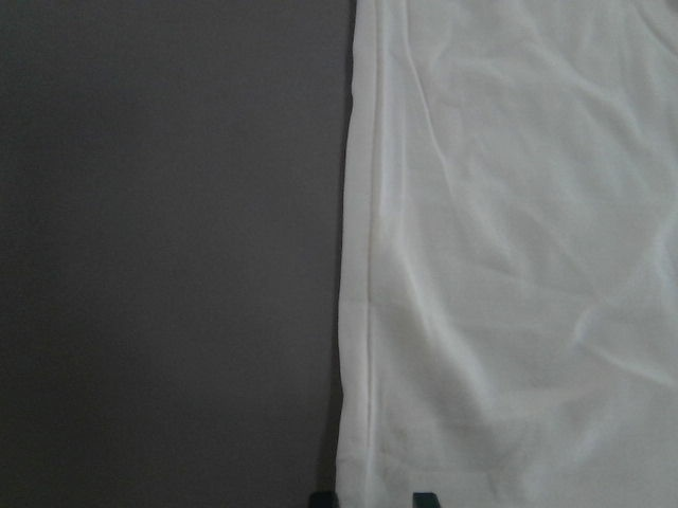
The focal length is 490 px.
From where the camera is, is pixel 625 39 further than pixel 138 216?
Yes

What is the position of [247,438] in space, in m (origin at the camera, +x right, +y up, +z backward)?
(-0.029, -0.058, -0.156)

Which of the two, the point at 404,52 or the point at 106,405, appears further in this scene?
the point at 404,52

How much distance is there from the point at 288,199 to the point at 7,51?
10.5cm

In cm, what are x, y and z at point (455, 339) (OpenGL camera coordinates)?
(3.9, -2.8, -16.7)

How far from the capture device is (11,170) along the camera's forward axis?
15.8 cm

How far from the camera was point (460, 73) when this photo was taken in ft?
0.596

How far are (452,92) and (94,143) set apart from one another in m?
0.126

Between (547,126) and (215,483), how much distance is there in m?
0.169

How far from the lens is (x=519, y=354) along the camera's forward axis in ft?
0.557

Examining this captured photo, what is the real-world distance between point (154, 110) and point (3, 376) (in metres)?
0.096

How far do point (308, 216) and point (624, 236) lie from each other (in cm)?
11.6

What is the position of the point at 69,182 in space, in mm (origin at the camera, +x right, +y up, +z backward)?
(-88, 24, -160)

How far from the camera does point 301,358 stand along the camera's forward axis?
16.2 centimetres

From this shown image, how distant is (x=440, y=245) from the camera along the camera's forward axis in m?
0.172

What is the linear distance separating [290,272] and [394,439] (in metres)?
0.064

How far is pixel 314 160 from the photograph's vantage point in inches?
6.74

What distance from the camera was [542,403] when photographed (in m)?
0.168

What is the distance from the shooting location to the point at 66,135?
0.530ft

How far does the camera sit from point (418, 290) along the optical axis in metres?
0.168
